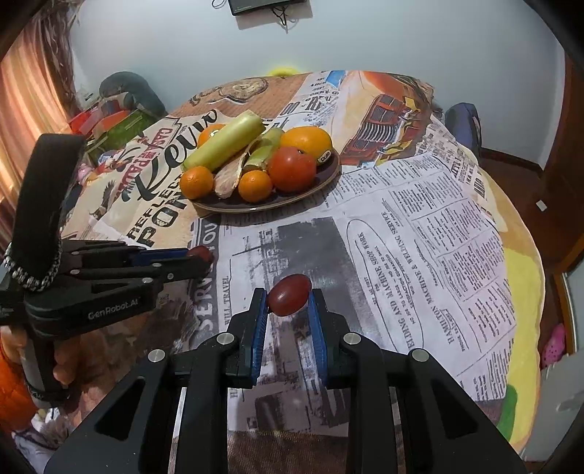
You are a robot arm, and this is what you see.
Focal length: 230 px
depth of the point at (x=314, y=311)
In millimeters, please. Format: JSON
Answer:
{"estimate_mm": 101}
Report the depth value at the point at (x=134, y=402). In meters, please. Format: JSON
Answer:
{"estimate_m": 0.046}
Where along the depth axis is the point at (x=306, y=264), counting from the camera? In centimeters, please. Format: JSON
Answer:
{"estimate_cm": 18.4}
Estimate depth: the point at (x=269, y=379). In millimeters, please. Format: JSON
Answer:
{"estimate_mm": 129}
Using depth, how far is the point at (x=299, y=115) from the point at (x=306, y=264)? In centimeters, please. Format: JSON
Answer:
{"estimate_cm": 31.6}
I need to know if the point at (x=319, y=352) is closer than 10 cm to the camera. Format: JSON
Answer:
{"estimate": true}
